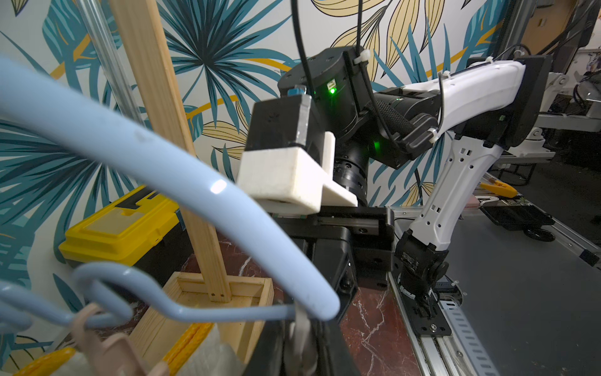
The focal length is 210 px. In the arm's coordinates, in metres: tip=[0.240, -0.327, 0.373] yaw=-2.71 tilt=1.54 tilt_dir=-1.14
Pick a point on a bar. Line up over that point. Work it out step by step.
Bar: pixel (162, 162)
Spot straight below the gripper: below the picture
Offset right in the picture: about -0.023 m
Offset up in the picture: about -0.024 m, ignoring height (the point only appears above the landing spot because of the viewpoint)
Picture right, in the arm's axes = (cos(yaw), sin(yaw)) = (cos(-2.71), sin(-2.71)) = (-0.908, -0.418)
Picture up, in the arm's axes = (-sin(yaw), cos(yaw)) = (0.418, -0.908)
Move = offset right * picture right + offset up * picture up = -0.023 * (-0.908, -0.418) + (-0.024) * (0.418, -0.908) = (0.011, 0.031) m
Target = tip + move = (0.240, -0.327) + (0.011, 0.031) = (0.251, -0.296) m
Length of the move = sqrt(0.011^2 + 0.031^2) = 0.033 m
Lined up already (within 0.02 m)? 0.033 >= 0.02, so no
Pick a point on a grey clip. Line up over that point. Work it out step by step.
Grey clip: pixel (301, 322)
Spot straight below the gripper: below the picture
Offset right in the picture: about 0.001 m
Offset up in the picture: about -0.020 m, ignoring height (the point only appears above the landing spot because of the viewpoint)
Picture right, in the arm's axes = (cos(yaw), sin(yaw)) = (cos(-2.71), sin(-2.71)) = (-0.908, -0.418)
Picture up, in the arm's axes = (-sin(yaw), cos(yaw)) = (0.418, -0.908)
Move = offset right * picture right + offset up * picture up = 0.001 * (-0.908, -0.418) + (-0.020) * (0.418, -0.908) = (-0.009, 0.018) m
Target = tip + move = (0.240, -0.327) + (-0.009, 0.018) = (0.231, -0.309) m
Length of the move = sqrt((-0.009)^2 + 0.018^2) = 0.02012 m
Lined up already (within 0.02 m)? 0.02012 >= 0.02, so no
